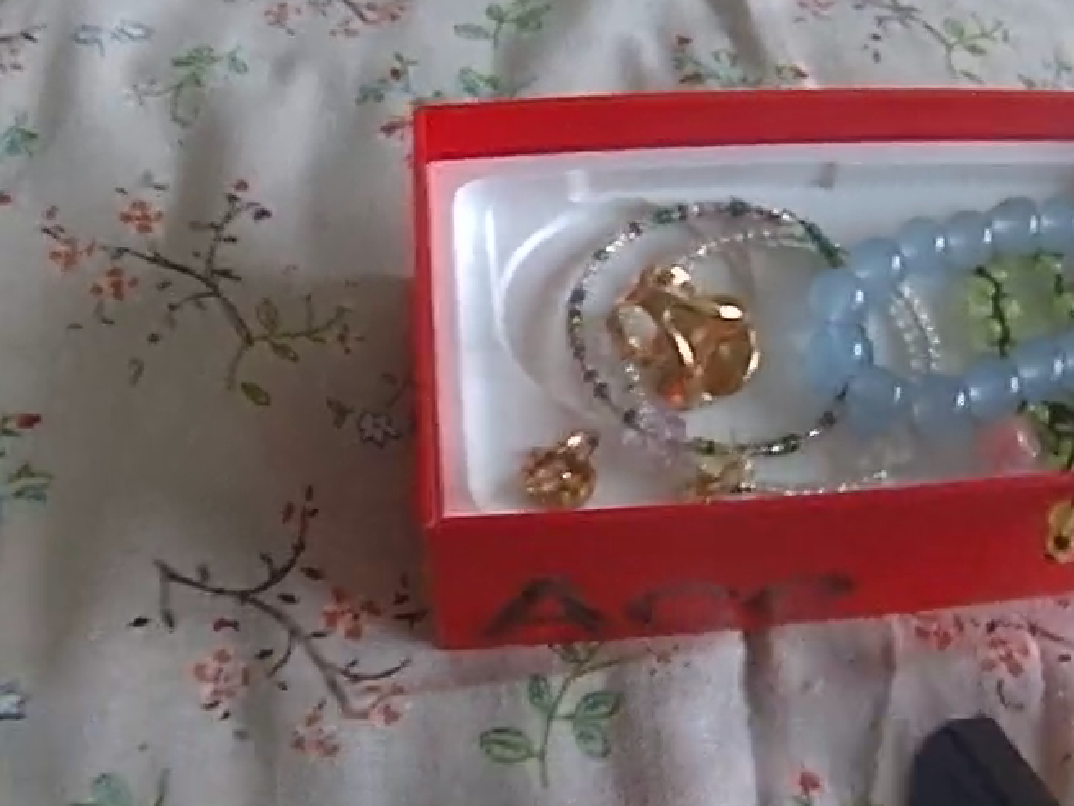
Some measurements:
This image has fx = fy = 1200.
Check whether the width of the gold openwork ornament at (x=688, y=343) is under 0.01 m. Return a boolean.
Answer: false
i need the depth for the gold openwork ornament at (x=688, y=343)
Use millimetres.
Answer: Roughly 221 mm from the viewpoint.
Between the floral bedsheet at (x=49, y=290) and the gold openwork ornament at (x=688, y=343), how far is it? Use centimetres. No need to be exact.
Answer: Roughly 15 cm in a straight line.
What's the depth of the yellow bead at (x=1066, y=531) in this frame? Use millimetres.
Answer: Depth: 185 mm.
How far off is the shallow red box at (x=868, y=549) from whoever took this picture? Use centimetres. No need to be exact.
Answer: The shallow red box at (x=868, y=549) sits about 20 cm away.
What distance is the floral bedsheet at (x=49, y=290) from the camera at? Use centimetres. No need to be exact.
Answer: The depth is 27 cm.
